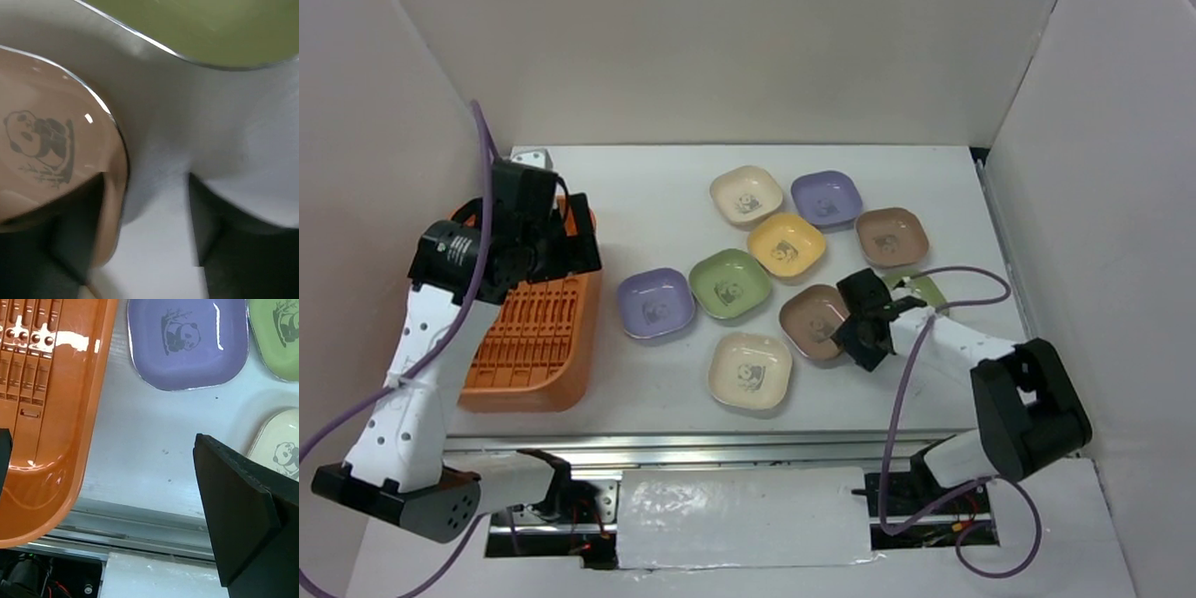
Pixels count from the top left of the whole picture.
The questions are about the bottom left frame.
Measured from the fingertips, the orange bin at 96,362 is fourteen centimetres away.
